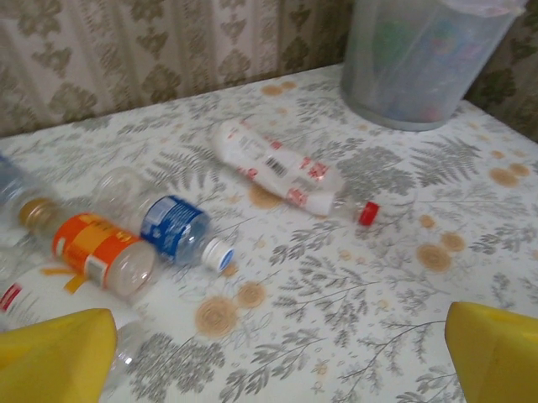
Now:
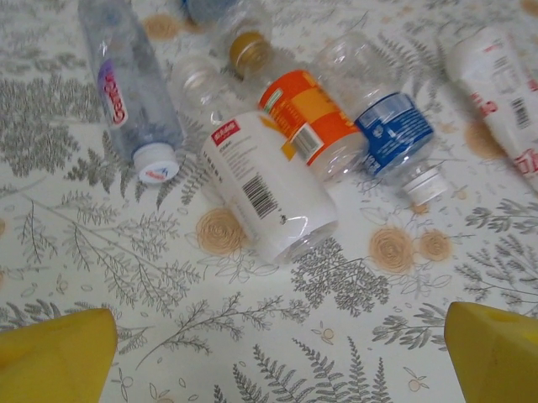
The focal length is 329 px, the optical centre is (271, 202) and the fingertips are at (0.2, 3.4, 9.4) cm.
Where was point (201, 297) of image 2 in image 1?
out of view
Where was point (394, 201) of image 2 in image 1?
[207, 276]
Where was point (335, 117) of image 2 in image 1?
[113, 240]
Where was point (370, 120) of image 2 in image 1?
[147, 227]
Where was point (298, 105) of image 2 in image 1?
[79, 244]
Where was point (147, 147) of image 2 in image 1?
out of view
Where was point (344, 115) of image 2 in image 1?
[121, 234]
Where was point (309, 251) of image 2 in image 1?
[142, 356]
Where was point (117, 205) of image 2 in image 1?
out of view
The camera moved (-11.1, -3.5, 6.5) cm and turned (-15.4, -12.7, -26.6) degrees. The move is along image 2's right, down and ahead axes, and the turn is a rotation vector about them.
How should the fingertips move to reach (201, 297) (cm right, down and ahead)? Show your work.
Match in image 1: out of view, so can't triangulate
Depth by eye ≈ 24.8 cm
Right of the camera ≈ -5.4 cm
Down from the camera ≈ 7.3 cm
Offset = (right, down, depth) - fingertips = (-5.4, 7.3, 24.8) - (0.2, 3.4, 9.4) = (-5.6, 3.9, 15.4) cm
Between the fingers? no
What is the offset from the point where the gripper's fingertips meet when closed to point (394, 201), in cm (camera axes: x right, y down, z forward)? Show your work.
Match in image 1: (207, 276)
Lens distortion: small
Corrected for the turn = (207, 276) rotated by (15.4, 12.7, 26.6) degrees = (274, 170)
Parallax in x = 274 - 394 = -120 px
Pixels from centre = 274 - 271 = 3 px
Depth = (focal length × move right - pixels from centre × move ahead) / parallax = (329 × (-11.1) - 3 × 6.5) / (-120) = (-3651.9 - 19.5) / (-120) = -3671.4 / (-120) = 30.6 cm
Right of the camera = (x - centre x) × depth / focal length = (394 - 271) × 30.6 / 329 = 11.4 cm
Down from the camera = (y - centre y) × depth / focal length = (201 - 202) × 30.6 / 329 = -0.1 cm
Offset = (right, down, depth) - fingertips = (11.4, -0.1, 30.6) - (0.2, 3.4, 9.4) = (11.2, -3.5, 21.2) cm
Between the fingers? no
